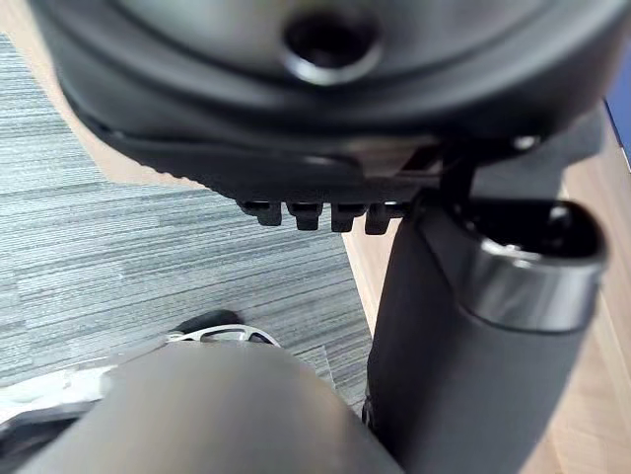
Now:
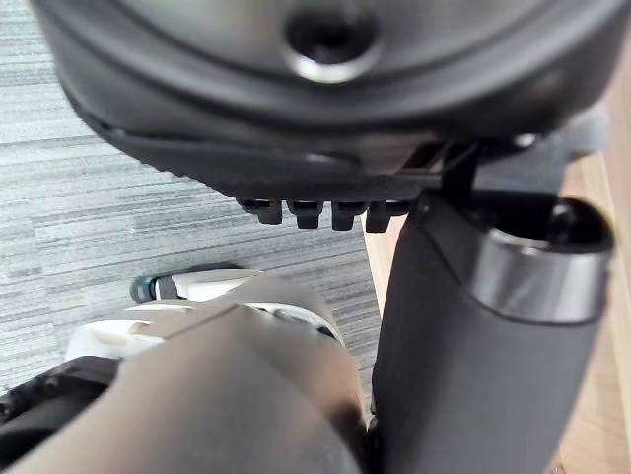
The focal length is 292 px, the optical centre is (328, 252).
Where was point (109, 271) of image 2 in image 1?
[97, 319]
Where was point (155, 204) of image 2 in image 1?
[144, 249]
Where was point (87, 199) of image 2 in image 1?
[73, 248]
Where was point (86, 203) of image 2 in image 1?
[72, 252]
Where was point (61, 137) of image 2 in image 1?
[46, 188]
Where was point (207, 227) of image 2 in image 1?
[197, 268]
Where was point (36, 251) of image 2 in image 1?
[19, 304]
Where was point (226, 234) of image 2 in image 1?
[217, 273]
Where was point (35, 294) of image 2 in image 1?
[18, 350]
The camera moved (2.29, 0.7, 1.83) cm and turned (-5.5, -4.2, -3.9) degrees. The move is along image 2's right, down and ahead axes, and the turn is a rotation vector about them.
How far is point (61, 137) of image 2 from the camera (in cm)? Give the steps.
Match in image 1: (46, 188)
Lens distortion: small
Corrected for the turn = (46, 188) rotated by (5.5, 4.2, 3.9) degrees = (83, 145)
Parallax in x = 83 − 61 = 22 px
Pixels from centre = 83 − 328 = -245 px
Depth = (focal length × move right − pixels from centre × move ahead) / parallax = (292 × 2.29 − (-245) × 1.83) / 22 = (668.68 − (-448.35)) / 22 = 1117.03 / 22 = 50.8 cm
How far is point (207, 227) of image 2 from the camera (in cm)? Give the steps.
Match in image 1: (197, 268)
Lens distortion: small
Corrected for the turn = (197, 268) rotated by (5.5, 4.2, 3.9) degrees = (222, 232)
Parallax in x = 222 − 207 = 15 px
Pixels from centre = 222 − 328 = -106 px
Depth = (focal length × move right − pixels from centre × move ahead) / parallax = (292 × 2.29 − (-106) × 1.83) / 15 = (668.68 − (-193.98)) / 15 = 862.66 / 15 = 57.5 cm
